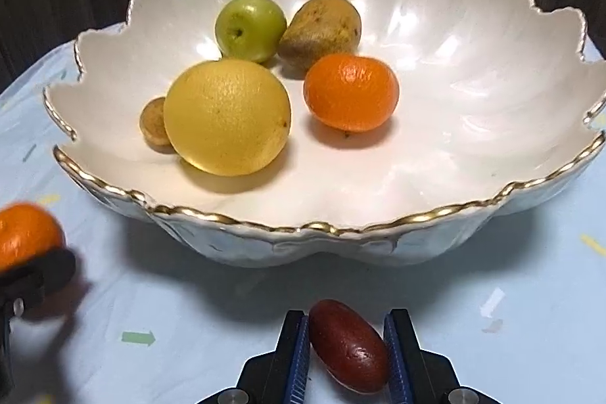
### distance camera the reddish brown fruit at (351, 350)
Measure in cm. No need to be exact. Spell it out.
Eleven centimetres.

